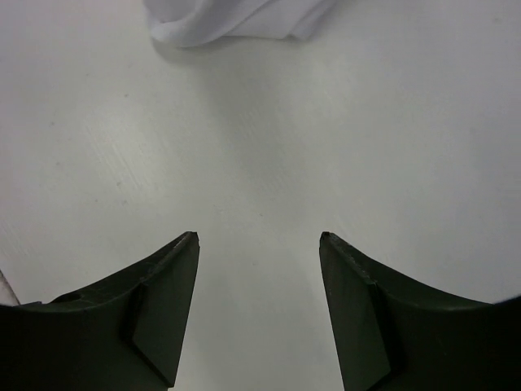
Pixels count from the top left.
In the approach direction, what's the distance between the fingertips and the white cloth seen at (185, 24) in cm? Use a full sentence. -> The along-axis distance from the fingertips to the white cloth works out to 19.7 cm.
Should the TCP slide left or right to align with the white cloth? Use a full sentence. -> The white cloth is positioned to the gripper's left.
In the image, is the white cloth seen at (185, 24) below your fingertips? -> No.
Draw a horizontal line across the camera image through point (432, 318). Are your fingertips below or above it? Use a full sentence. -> In the camera image, the fingertips are above point (432, 318).
